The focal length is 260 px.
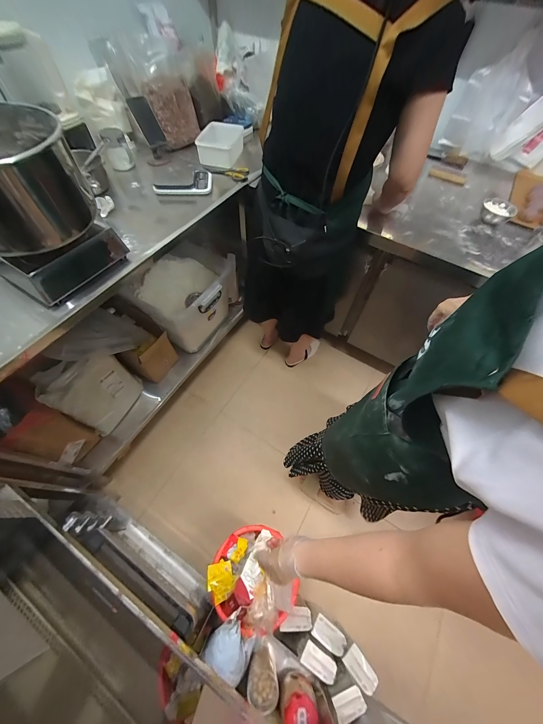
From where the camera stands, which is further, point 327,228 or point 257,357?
point 257,357

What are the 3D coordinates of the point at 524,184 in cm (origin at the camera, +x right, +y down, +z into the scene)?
(102.6, -72.1, 105.5)

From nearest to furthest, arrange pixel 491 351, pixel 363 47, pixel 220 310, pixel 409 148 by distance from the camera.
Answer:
pixel 491 351
pixel 409 148
pixel 363 47
pixel 220 310

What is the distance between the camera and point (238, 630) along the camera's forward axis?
28.44 inches

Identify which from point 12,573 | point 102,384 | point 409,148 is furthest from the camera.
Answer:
point 102,384

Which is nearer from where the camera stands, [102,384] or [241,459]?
[102,384]

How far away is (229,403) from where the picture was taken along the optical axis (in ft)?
4.702

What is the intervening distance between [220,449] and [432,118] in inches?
56.02

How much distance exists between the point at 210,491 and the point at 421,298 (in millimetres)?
1452

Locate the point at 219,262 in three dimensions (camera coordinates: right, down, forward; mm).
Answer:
(-262, -498, 1307)

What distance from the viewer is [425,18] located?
0.476 m

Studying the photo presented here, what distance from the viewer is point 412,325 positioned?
145.3 centimetres

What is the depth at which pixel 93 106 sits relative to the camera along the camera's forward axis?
0.971 m

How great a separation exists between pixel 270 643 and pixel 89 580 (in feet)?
2.282

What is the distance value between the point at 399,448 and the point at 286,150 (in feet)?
2.881

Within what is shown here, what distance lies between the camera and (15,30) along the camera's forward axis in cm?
75.7

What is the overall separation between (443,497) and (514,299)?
331 mm

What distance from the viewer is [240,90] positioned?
1.217 meters

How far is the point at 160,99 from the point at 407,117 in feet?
2.989

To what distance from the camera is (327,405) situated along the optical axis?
1517 mm

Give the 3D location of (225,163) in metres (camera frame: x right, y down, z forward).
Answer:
(-0.188, -0.803, 1.053)

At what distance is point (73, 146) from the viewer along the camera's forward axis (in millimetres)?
872

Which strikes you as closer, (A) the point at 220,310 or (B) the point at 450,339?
(B) the point at 450,339
